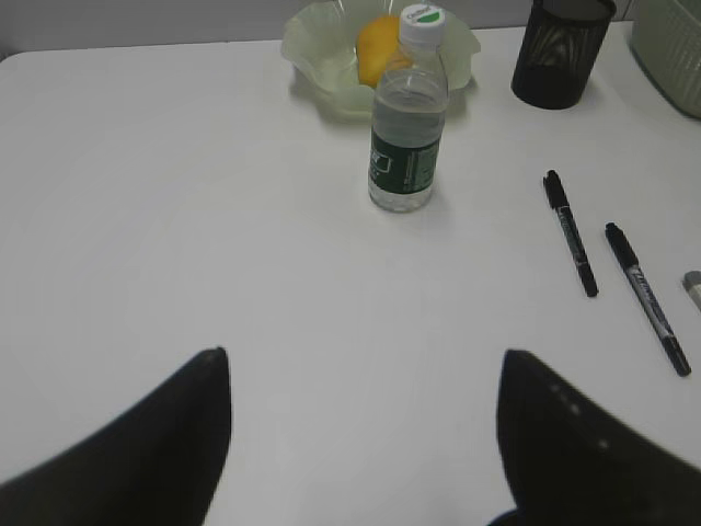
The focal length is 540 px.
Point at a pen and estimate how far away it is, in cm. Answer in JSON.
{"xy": [624, 252], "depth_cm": 45.5}
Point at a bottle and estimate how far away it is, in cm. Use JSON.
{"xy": [410, 106], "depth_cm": 40.6}
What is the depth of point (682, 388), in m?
0.384
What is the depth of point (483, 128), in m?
0.574
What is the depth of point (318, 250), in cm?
45.8
